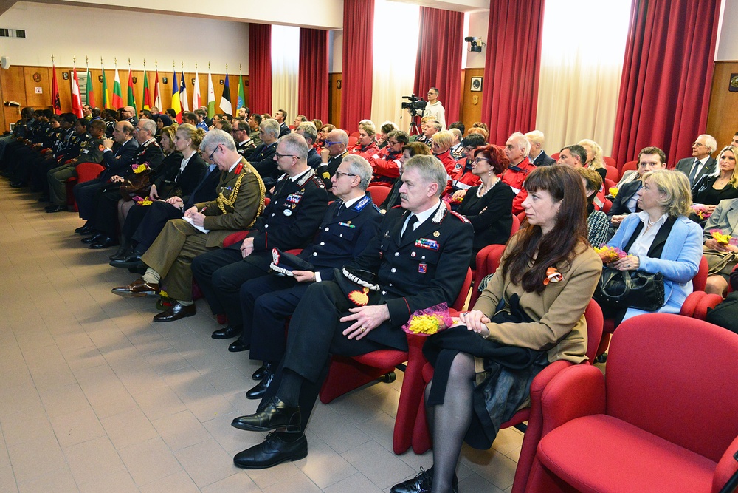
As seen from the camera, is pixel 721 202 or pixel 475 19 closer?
pixel 721 202

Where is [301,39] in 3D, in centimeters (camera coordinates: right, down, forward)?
(-154, -470, 1276)

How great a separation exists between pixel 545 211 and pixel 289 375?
1.28 meters

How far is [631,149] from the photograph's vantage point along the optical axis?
6938mm

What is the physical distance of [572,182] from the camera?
7.19ft

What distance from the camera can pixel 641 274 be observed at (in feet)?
9.16

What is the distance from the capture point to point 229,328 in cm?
376

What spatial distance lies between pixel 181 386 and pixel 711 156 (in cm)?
602

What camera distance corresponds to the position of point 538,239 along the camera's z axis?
229 centimetres

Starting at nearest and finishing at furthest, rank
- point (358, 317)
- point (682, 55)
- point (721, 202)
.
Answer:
point (358, 317) → point (721, 202) → point (682, 55)

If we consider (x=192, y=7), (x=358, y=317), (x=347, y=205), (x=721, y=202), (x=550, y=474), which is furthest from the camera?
(x=192, y=7)

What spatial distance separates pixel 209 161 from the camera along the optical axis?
4785 millimetres

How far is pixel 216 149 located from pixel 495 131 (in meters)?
5.55

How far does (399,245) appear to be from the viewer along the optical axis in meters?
2.73

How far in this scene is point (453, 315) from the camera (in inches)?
96.0

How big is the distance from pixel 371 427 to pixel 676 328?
1466mm

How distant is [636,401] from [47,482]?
7.53 feet

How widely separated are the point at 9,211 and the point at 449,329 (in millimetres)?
7369

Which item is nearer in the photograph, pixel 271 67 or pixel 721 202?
pixel 721 202

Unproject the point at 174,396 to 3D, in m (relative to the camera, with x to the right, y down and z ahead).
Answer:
(-1.03, 0.79, 2.97)

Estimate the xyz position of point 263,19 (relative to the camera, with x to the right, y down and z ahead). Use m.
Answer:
(-1.87, -4.03, 9.98)

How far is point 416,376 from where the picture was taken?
2434 mm

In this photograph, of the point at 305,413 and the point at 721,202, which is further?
the point at 721,202
